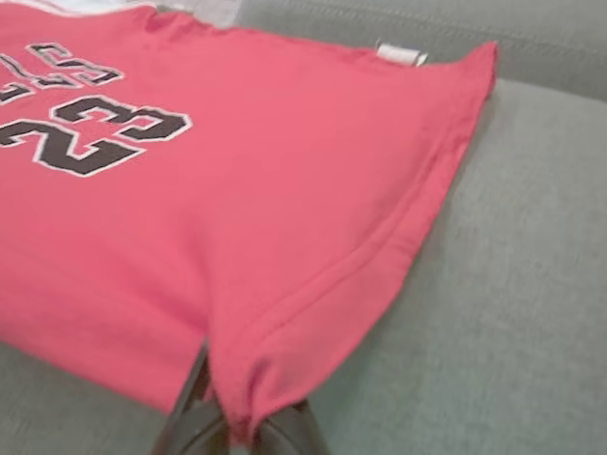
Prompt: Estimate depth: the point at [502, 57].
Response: 18.5 inches

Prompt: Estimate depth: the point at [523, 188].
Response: 10.4 inches

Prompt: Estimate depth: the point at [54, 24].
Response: 14.1 inches

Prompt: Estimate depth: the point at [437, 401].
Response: 7.1 inches

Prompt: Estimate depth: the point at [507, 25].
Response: 18.4 inches

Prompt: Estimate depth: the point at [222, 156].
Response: 9.2 inches

